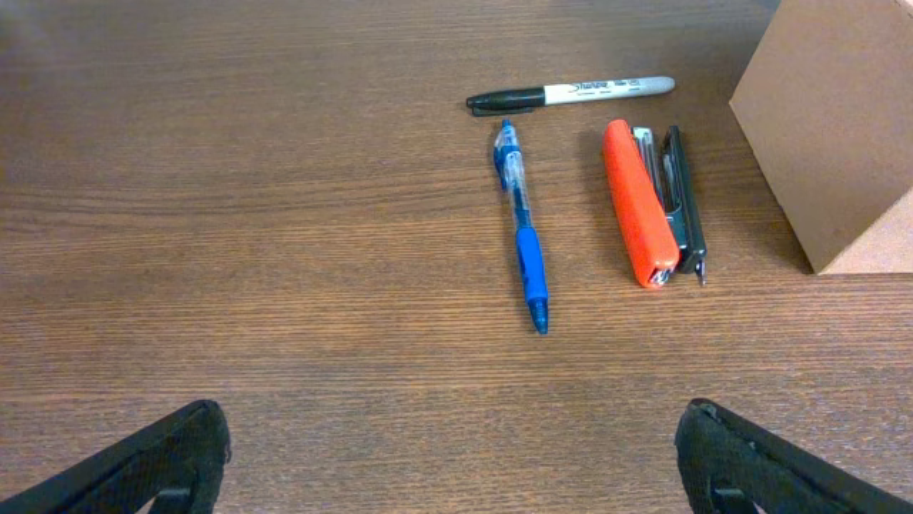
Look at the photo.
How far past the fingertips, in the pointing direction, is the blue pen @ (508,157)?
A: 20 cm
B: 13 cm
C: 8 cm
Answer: A: 20 cm
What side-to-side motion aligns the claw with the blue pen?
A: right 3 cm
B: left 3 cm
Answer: A: right 3 cm
